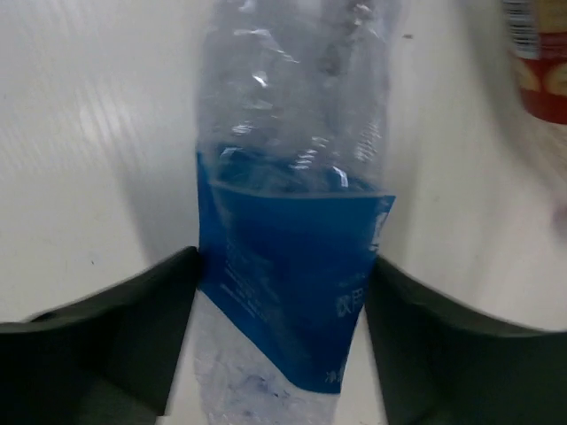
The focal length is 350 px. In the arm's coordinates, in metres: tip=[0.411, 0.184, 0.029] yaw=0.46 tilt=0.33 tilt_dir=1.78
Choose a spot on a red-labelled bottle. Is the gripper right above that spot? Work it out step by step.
Red-labelled bottle: pixel (539, 62)
Going straight down, the gripper lands at: (277, 254)
Error right in the image ≈ 0.075 m
Error up in the image ≈ 0.079 m
Image right, in the arm's axes = (cos(yaw), sin(yaw)) = (cos(0.46), sin(0.46)) = (0.896, 0.444)
Image up, in the arm's axes = (-sin(yaw), cos(yaw)) = (-0.444, 0.896)
Move = error right · image right + error up · image up = 0.075 · (0.896, 0.444) + 0.079 · (-0.444, 0.896) = (0.032, 0.104) m
Goal = tip + move = (0.411, 0.184) + (0.032, 0.104) = (0.443, 0.288) m
Distance to move = √(0.032² + 0.104²) = 0.109 m
Lined up (within 0.02 m)? 0.109 ≥ 0.02, so no
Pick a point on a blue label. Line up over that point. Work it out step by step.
Blue label: pixel (292, 266)
Going straight down, the gripper lands at: (277, 254)
Error right in the image ≈ 0.003 m
Error up in the image ≈ 0.026 m (measured parallel to the ground, though from here the point appears below the landing spot)
Image right, in the arm's axes = (cos(yaw), sin(yaw)) = (cos(0.46), sin(0.46)) = (0.896, 0.444)
Image up, in the arm's axes = (-sin(yaw), cos(yaw)) = (-0.444, 0.896)
Move = error right · image right + error up · image up = 0.003 · (0.896, 0.444) + 0.026 · (-0.444, 0.896) = (-0.009, 0.025) m
Goal = tip + move = (0.411, 0.184) + (-0.009, 0.025) = (0.402, 0.209) m
Distance to move = √((-0.009)² + 0.025²) = 0.027 m
Lined up to begin with (within 0.02 m)? 0.027 ≥ 0.02, so no
